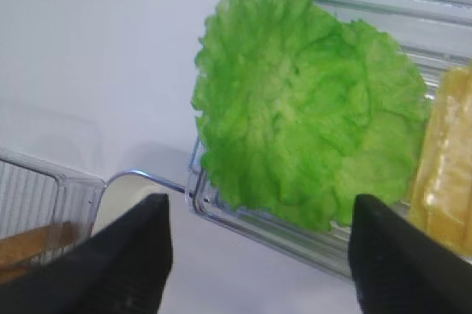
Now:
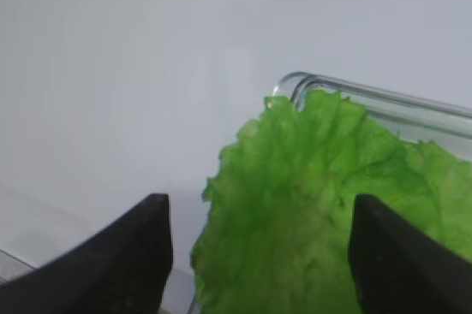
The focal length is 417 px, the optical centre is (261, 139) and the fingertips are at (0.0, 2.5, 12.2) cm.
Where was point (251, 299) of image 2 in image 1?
[236, 130]
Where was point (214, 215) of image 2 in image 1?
[206, 62]
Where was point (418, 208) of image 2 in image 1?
[351, 68]
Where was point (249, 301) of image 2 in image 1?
[234, 131]
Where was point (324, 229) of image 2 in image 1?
[284, 90]
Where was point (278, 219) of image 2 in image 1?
[250, 77]
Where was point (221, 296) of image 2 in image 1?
[216, 121]
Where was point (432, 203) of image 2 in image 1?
[361, 65]
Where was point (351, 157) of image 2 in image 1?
[302, 35]
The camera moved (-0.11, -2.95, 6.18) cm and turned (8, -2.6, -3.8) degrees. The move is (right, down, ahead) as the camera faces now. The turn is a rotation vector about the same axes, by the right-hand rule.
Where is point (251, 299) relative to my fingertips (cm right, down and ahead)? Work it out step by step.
In image 1: (236, 130)
Lens distortion: small
Corrected for the turn = (236, 130) rotated by (-8, 2.6, 3.8) degrees = (254, 187)
Shift in y = 187 - 299 = -112 px
Pixels from centre = 187 - 139 = 48 px
Depth = (focal length * move down - pixels from centre * move ahead) / shift = (417 * (-2.95) - 48 * 6.18) / (-112) = (-1230.15 - 296.64) / (-112) = -1526.79 / (-112) = 13.6 cm
Right of the camera = (x - centre x) * depth / focal length = (251 - 261) * 13.6 / 417 = -0.3 cm
Down from the camera = (y - centre y) * depth / focal length = (299 - 139) * 13.6 / 417 = 5.2 cm
From the fingertips = (right, down, depth) - fingertips = (-0.3, 5.2, 13.6) - (0.0, 2.5, 12.2) = (-0.3, 2.7, 1.4) cm
Is that point where the fingertips would close? no
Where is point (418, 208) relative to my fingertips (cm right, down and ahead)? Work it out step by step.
In image 1: (351, 68)
Lens distortion: small
Corrected for the turn = (351, 68) rotated by (-8, 2.6, 3.8) degrees = (372, 133)
Shift in y = 133 - 208 = -75 px
Pixels from centre = 133 - 139 = -6 px
Depth = (focal length * move down - pixels from centre * move ahead) / shift = (417 * (-2.95) - (-6) * 6.18) / (-75) = (-1230.15 - (-37.08)) / (-75) = -1193.07 / (-75) = 15.9 cm
Right of the camera = (x - centre x) * depth / focal length = (418 - 261) * 15.9 / 417 = 6.0 cm
Down from the camera = (y - centre y) * depth / focal length = (208 - 139) * 15.9 / 417 = 2.6 cm
From the fingertips = (right, down, depth) - fingertips = (6.0, 2.6, 15.9) - (0.0, 2.5, 12.2) = (6.0, 0.1, 3.7) cm
Is that point where the fingertips would close? no
